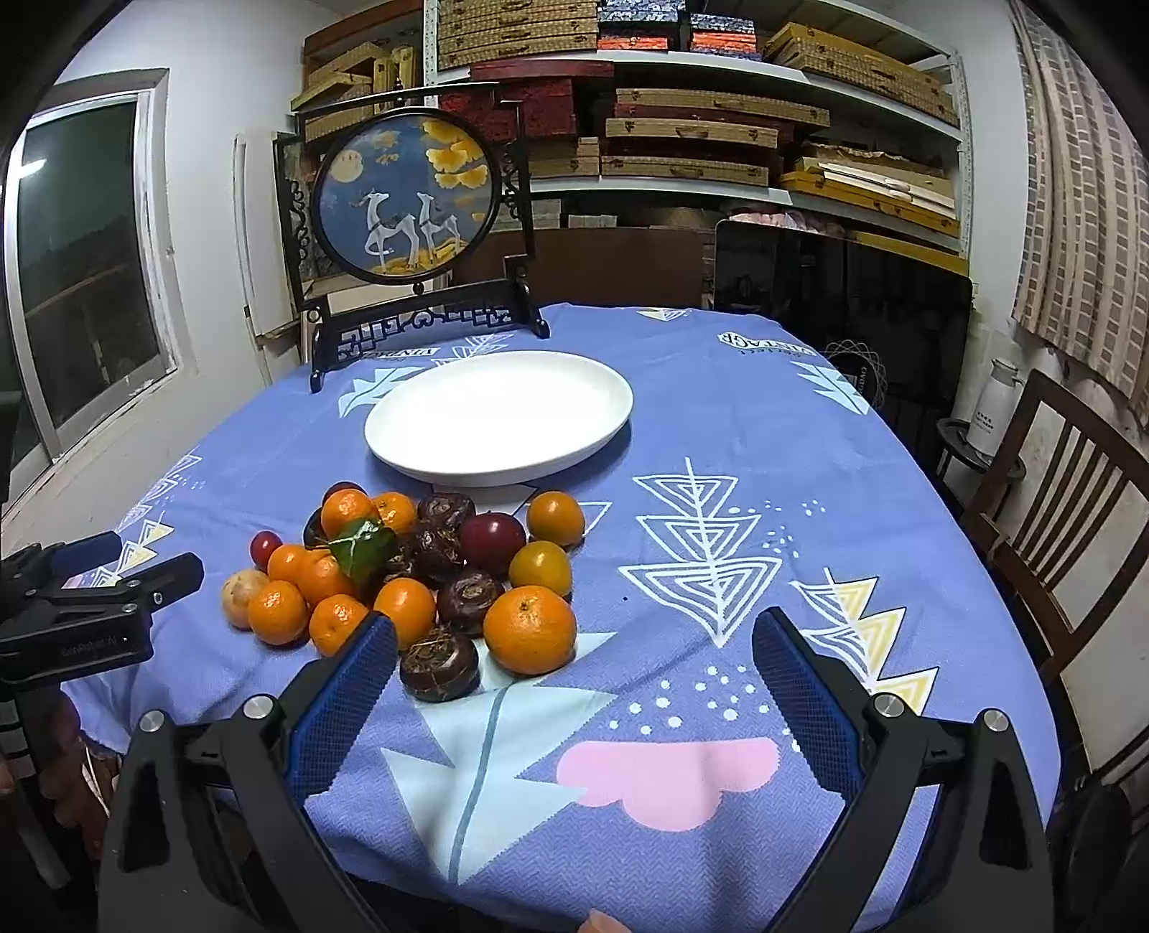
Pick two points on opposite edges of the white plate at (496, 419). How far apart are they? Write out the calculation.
Real span: about 25.2 cm
Edges: (366, 441), (632, 397)
Span in pixels = sqrt((632 - 366)^2 + (441 - 397)^2) = 270 px
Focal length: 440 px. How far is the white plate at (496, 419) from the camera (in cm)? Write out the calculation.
Depth = focal length * real span / span in pixels = 440 * 25.2 / 270 = 41.1 cm
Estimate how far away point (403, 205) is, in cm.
54.9
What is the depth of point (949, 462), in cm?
104.6
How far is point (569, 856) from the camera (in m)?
0.127
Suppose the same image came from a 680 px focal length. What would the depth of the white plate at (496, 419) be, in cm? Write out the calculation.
Depth = focal length * real span / span in pixels = 680 * 25.2 / 270 = 63.5 cm
